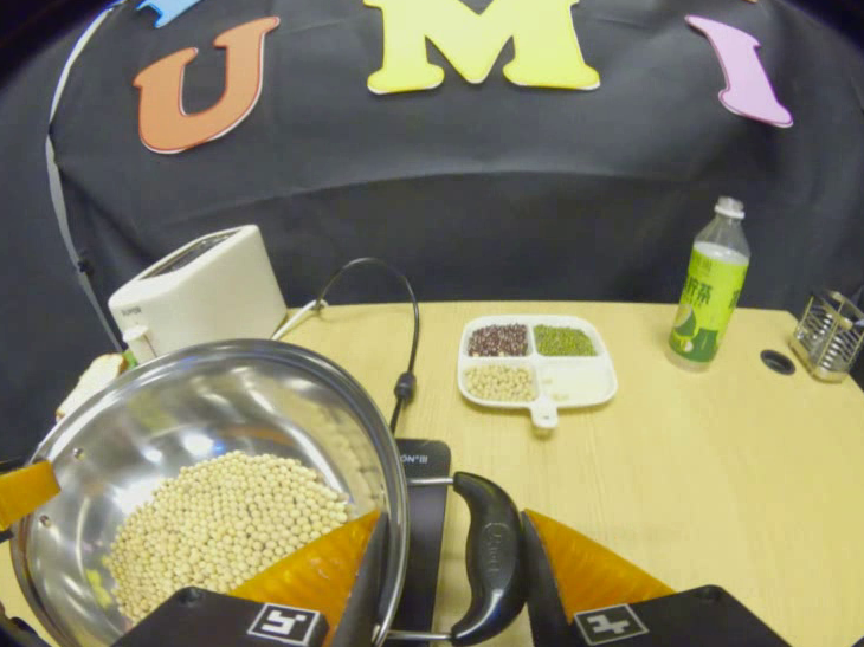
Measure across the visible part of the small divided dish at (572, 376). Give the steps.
Physical span ≈ 16.3 cm
Opposite edges: (457, 371), (614, 371)
Span in pixels = 614 − 457 = 157 px
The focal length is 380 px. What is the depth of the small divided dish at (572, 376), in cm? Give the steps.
Distance from the camera = focal length × physical span ÷ span in pixels = 380 × 16.3 ÷ 157 = 39.5 cm
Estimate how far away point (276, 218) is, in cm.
53.4
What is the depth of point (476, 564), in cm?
11.0
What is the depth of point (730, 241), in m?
0.27
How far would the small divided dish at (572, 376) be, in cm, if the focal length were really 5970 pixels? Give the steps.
Distance from the camera = focal length × physical span ÷ span in pixels = 5970 × 16.3 ÷ 157 = 619.8 cm
